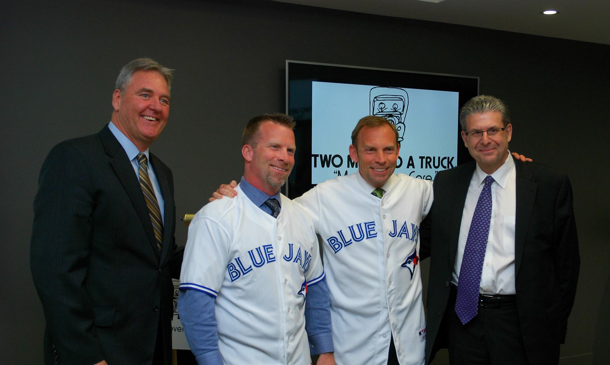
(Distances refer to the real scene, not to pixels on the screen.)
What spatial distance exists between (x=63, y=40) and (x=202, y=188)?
4.06 ft

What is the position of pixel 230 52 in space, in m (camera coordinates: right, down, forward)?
(-0.51, -0.89, 3.39)

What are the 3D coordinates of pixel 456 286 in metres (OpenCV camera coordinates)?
(0.71, 0.49, 2.31)

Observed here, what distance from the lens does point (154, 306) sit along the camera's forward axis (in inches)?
72.1

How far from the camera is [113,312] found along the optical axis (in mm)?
1718

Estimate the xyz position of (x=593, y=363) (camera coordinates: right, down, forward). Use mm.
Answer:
(2711, 1694, 4641)

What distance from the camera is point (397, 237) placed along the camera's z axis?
225 centimetres

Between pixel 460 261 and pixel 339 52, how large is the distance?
199 centimetres

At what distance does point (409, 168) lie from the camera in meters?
3.86

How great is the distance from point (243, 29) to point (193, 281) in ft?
7.19

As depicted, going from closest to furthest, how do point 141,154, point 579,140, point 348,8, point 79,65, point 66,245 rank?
point 66,245 → point 141,154 → point 79,65 → point 348,8 → point 579,140

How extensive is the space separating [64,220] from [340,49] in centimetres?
260

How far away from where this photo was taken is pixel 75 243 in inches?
63.6

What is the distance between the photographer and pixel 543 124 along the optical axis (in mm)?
4484

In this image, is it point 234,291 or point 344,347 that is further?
point 344,347

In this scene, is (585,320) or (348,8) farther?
(585,320)

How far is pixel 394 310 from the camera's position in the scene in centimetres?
218

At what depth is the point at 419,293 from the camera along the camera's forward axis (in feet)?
7.54

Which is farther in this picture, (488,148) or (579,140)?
(579,140)

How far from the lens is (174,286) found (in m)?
2.69

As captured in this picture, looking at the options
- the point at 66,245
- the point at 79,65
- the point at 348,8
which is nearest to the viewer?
the point at 66,245

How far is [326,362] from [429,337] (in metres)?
0.55

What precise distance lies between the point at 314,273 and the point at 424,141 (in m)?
2.15
